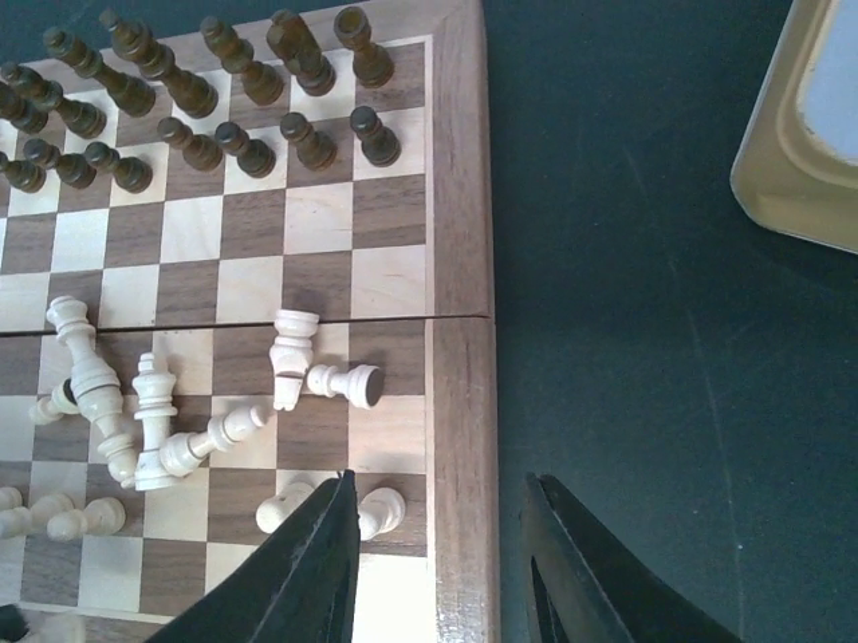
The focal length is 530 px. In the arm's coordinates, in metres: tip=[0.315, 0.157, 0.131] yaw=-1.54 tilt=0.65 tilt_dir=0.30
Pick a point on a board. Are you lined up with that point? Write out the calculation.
Board: pixel (182, 268)
Going straight down, the gripper lands at: (491, 459)
Error right in the picture ~ -0.134 m
Error up in the picture ~ 0.079 m
Picture right, in the arm's axes = (cos(yaw), sin(yaw)) = (cos(-1.54), sin(-1.54)) = (0.031, -1.000)
Picture up, in the arm's axes = (-sin(yaw), cos(yaw)) = (1.000, 0.031)
Move = error right * picture right + error up * picture up = -0.134 * (0.031, -1.000) + 0.079 * (1.000, 0.031) = (0.075, 0.136) m
Goal = tip + move = (0.315, 0.157) + (0.075, 0.136) = (0.390, 0.293) m
Length of the move = sqrt(0.075**2 + 0.136**2) = 0.155 m
Lined up (within 0.02 m)? 0.155 >= 0.02, so no
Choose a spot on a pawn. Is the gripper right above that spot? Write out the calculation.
Pawn: pixel (132, 174)
Going straight down, the gripper lands at: (491, 459)
Error right in the picture ~ -0.157 m
Error up in the picture ~ 0.122 m
Picture right, in the arm's axes = (cos(yaw), sin(yaw)) = (cos(-1.54), sin(-1.54)) = (0.031, -1.000)
Picture up, in the arm's axes = (-sin(yaw), cos(yaw)) = (1.000, 0.031)
Move = error right * picture right + error up * picture up = -0.157 * (0.031, -1.000) + 0.122 * (1.000, 0.031) = (0.117, 0.161) m
Goal = tip + move = (0.315, 0.157) + (0.117, 0.161) = (0.432, 0.318) m
Length of the move = sqrt(0.117**2 + 0.161**2) = 0.199 m
Lined up (within 0.02 m)? 0.199 >= 0.02, so no
